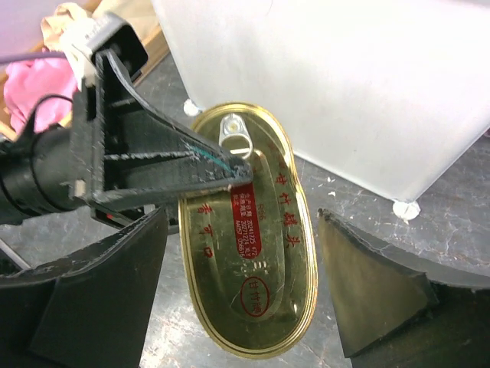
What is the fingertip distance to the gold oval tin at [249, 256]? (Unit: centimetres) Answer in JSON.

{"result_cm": 2.6}

